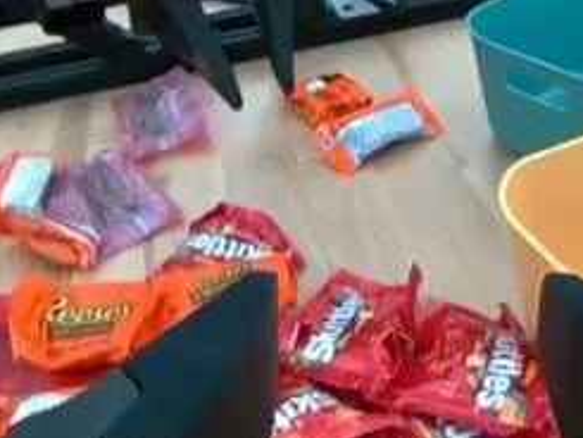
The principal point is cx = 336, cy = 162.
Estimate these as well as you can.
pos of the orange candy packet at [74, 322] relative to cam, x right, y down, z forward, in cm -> -12.8, 7.7, 37.4
